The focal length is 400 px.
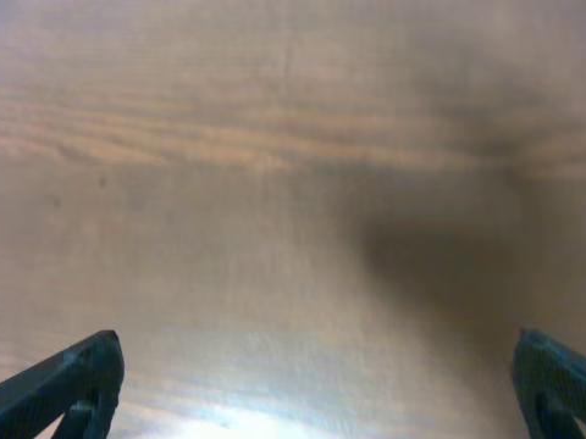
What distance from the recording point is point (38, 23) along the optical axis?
0.38 m

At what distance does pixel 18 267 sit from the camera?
0.30 m

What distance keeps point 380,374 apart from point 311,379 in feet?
0.13

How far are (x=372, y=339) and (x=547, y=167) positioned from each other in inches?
6.37

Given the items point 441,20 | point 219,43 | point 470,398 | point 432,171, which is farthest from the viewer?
point 219,43

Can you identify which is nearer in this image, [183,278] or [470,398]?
[470,398]

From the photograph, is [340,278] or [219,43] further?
[219,43]

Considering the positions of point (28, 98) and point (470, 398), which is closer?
point (470, 398)

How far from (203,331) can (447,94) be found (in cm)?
23.7

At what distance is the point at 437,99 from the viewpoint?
28.2 centimetres

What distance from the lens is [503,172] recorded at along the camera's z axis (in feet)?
0.84

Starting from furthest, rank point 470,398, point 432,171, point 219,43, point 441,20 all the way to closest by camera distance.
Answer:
point 219,43
point 441,20
point 432,171
point 470,398

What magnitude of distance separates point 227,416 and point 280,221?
12.5cm

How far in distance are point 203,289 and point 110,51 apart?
0.769 feet

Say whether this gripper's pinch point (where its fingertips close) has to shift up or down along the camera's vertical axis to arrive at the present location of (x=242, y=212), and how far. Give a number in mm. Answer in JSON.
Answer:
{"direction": "up", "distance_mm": 39}

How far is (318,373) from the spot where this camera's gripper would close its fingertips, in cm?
15.4

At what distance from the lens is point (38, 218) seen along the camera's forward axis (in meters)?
0.31

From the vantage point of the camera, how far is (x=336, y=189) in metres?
0.27

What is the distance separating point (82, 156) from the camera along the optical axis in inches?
12.60

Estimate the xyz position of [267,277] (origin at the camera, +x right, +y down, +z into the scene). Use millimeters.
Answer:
(-16, 38, 261)

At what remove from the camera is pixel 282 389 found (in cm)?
23.8

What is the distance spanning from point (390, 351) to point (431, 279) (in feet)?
0.17

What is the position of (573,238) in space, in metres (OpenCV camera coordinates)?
(0.174, 0.012, 0.235)

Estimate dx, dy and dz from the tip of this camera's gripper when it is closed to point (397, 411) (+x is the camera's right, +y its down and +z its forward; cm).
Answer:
(5.5, 7.5, 12.8)

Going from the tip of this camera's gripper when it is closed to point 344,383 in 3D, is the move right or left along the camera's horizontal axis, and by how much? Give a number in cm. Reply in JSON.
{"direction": "right", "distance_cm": 2.6}

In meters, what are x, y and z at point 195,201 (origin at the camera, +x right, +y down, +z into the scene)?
(-0.069, -0.013, 0.289)

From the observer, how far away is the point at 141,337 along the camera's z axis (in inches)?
10.38
